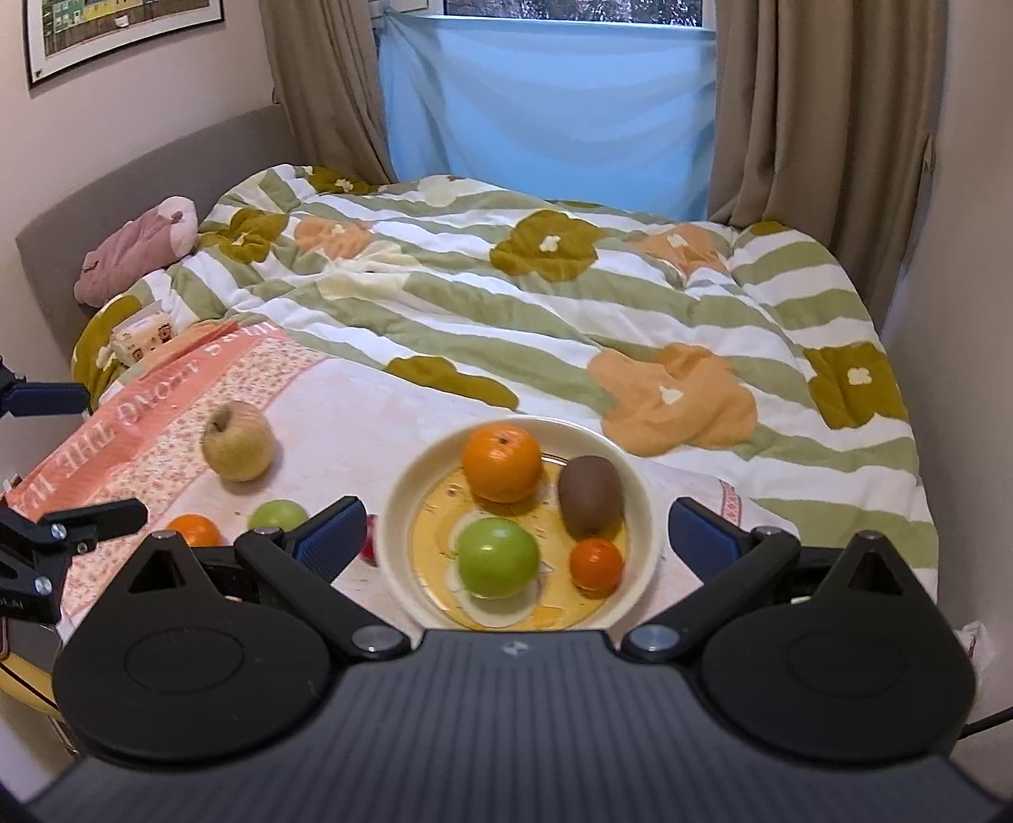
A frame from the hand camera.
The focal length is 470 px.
the pink soft toy seen at (x=152, y=241) to the green apple seen at (x=497, y=555) dist:
1.213 m
sensor-to-pink soft toy seen at (x=152, y=241) distance:
0.906 m
width of the green apple seen at (x=497, y=555) in scene:
0.053 m
